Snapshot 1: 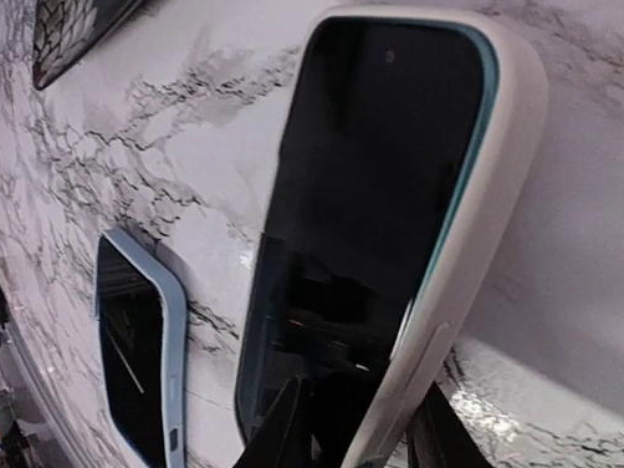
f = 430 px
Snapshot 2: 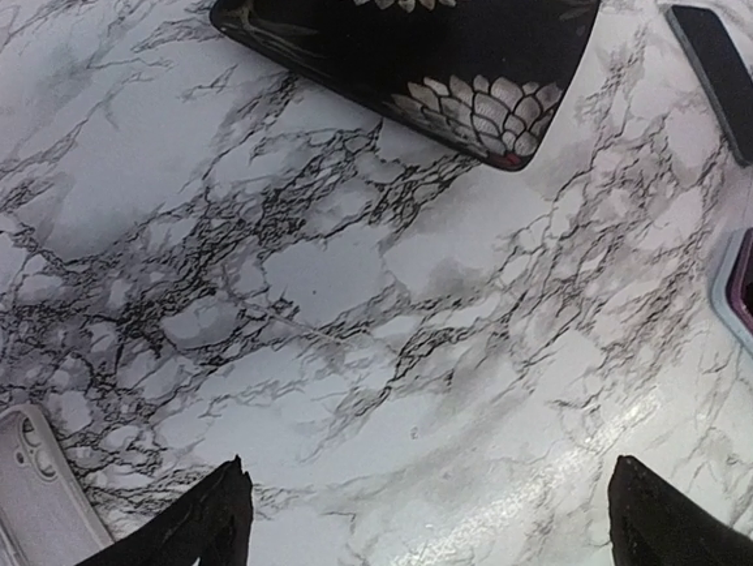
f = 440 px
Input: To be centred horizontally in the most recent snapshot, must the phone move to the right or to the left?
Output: Left.
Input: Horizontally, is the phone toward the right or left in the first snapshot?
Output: Right.
